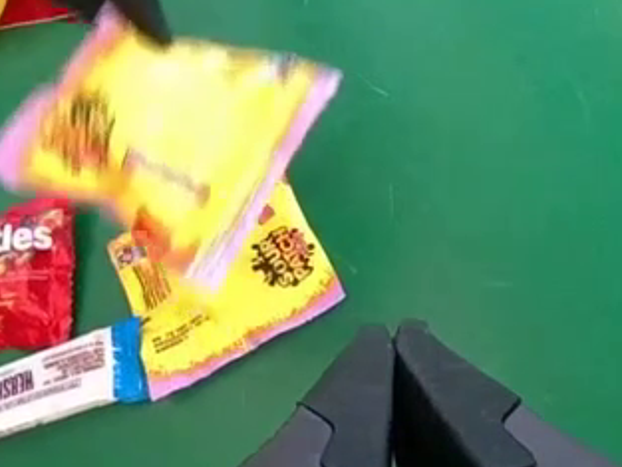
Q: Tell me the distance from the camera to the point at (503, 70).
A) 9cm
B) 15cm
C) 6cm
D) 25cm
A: D
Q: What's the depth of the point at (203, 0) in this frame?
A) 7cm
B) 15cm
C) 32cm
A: C
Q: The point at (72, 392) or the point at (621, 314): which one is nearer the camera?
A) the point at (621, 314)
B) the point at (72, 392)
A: A
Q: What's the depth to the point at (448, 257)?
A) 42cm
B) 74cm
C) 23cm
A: C
